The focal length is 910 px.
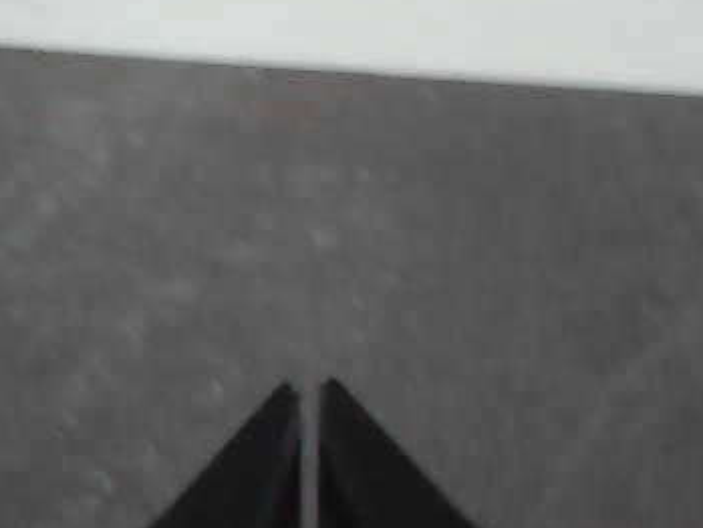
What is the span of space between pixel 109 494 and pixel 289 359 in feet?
0.33

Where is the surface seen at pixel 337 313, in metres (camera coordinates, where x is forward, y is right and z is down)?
(0.431, -0.007, 0.023)

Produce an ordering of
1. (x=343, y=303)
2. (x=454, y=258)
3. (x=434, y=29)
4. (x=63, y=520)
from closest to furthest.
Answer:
1. (x=63, y=520)
2. (x=343, y=303)
3. (x=454, y=258)
4. (x=434, y=29)

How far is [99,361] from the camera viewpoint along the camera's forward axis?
0.39 m

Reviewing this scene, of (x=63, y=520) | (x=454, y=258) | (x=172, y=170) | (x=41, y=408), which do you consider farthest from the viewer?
(x=172, y=170)

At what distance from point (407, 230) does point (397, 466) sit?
40.8 cm

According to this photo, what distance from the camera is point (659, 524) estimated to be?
0.33 meters

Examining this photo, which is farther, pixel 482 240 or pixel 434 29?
pixel 434 29

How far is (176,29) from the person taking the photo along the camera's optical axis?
2.338ft

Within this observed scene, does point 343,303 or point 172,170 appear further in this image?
point 172,170

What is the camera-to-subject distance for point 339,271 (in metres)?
0.46

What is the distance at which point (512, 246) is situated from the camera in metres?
0.49

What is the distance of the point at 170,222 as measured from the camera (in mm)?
497

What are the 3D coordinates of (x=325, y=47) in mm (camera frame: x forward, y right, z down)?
(714, -21, -173)

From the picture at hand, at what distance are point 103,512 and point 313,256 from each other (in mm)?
193

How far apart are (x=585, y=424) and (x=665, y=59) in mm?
423

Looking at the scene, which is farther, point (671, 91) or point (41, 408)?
point (671, 91)

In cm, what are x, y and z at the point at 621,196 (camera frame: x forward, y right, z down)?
(55.6, 16.2, -4.1)

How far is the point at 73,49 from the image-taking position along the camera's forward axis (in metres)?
0.73

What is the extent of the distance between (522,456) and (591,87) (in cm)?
44.0

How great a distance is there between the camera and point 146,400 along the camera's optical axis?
1.204ft

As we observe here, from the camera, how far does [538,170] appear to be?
22.91 inches

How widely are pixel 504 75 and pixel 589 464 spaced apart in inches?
16.85
